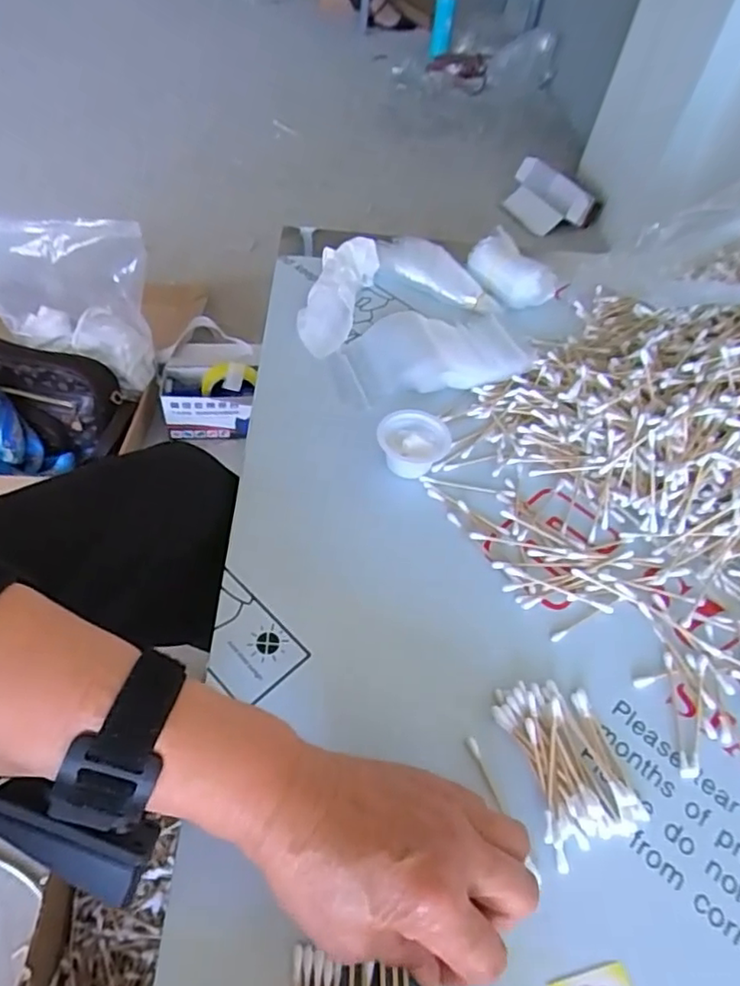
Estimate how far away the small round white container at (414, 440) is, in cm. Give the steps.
Endpoints: (377, 441), (452, 441)
Actual size ≈ 5.7 cm
Apparent size = 452 − 377 = 75 px
Focal length ≈ 610 px
Depth = focal length × actual size / apparent size = 610 × 5.7 / 75 = 46.4 cm
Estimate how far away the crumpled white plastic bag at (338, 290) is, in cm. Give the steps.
Endpoints: (364, 237), (315, 358)
Actual size ≈ 12.3 cm
Apparent size = √((364 − 315)² + (358 − 237)²) = 131 px
Depth = focal length × actual size / apparent size = 610 × 12.3 / 131 = 57.3 cm
